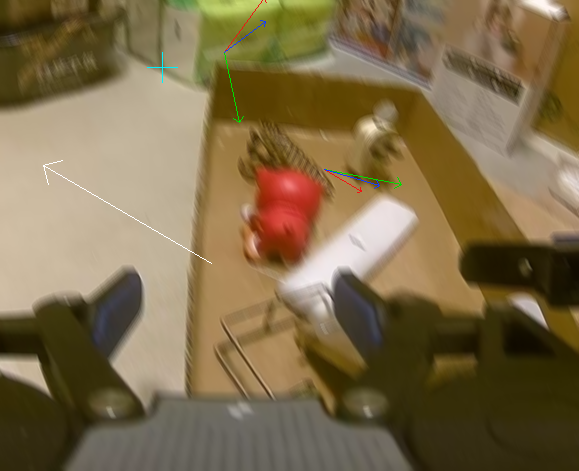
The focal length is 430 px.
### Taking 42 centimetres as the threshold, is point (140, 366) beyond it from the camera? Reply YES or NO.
NO

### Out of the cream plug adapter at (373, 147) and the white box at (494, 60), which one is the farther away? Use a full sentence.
Of the cream plug adapter at (373, 147) and the white box at (494, 60), the more distant from the viewpoint is the white box.

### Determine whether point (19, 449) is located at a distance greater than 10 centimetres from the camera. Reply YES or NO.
NO

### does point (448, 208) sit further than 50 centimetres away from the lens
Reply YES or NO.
NO

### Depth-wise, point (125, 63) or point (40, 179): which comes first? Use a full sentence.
Looking at point (125, 63) and point (40, 179), the camera sits closer to point (40, 179).

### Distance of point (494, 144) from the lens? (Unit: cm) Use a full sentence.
Point (494, 144) lies at roughly 48.8 centimetres from the camera.

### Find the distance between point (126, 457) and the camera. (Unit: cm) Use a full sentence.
From the lens, point (126, 457) is about 5.1 centimetres away.

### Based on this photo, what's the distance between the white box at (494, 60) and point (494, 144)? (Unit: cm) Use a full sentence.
Taking depth into account, the white box at (494, 60) and point (494, 144) are 10.3 centimetres apart.

